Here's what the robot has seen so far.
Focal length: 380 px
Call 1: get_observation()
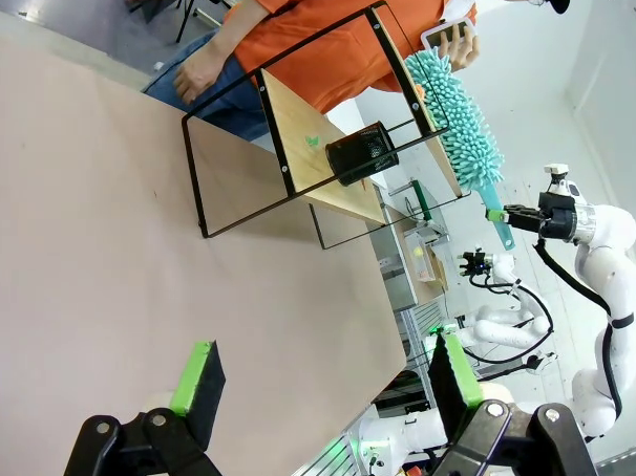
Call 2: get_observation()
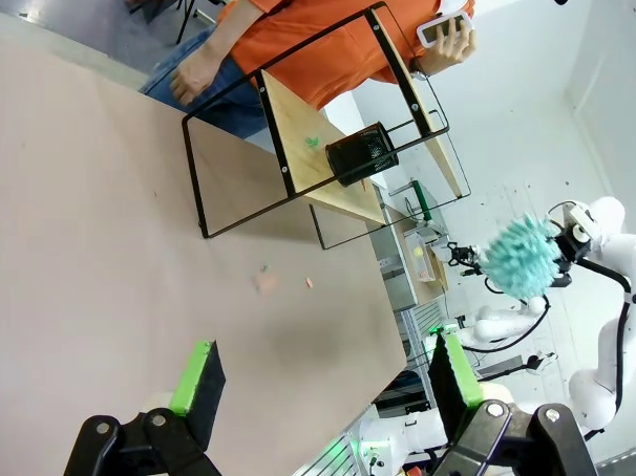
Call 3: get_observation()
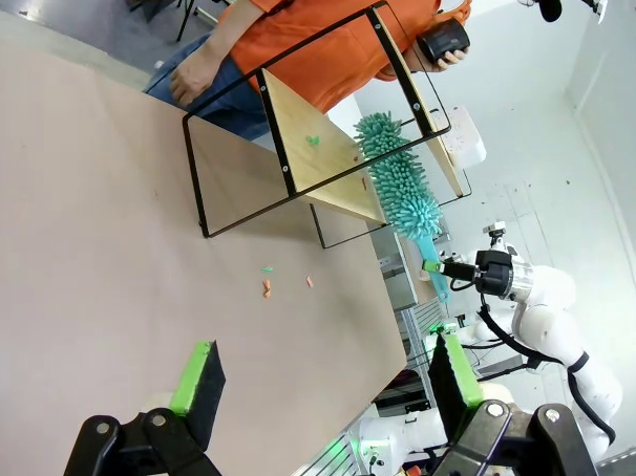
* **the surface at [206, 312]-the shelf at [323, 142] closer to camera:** The surface at [206, 312]
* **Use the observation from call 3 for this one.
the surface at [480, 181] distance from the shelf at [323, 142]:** 321 cm
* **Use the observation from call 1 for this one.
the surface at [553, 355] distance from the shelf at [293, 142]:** 236 cm
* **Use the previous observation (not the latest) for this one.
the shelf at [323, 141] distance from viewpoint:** 64 cm
